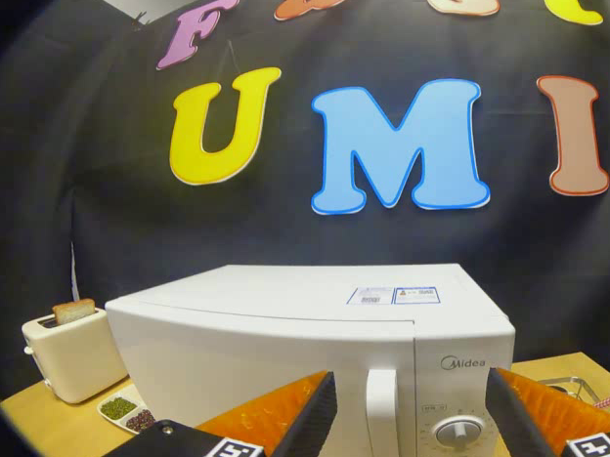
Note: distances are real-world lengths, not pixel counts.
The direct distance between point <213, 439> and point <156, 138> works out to 870 millimetres.
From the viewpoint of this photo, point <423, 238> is 555 millimetres away.
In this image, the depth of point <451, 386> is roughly 177 millimetres.
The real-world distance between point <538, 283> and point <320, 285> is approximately 425 millimetres.
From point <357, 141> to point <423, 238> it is 255 millimetres.
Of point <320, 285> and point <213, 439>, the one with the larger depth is point <320, 285>.
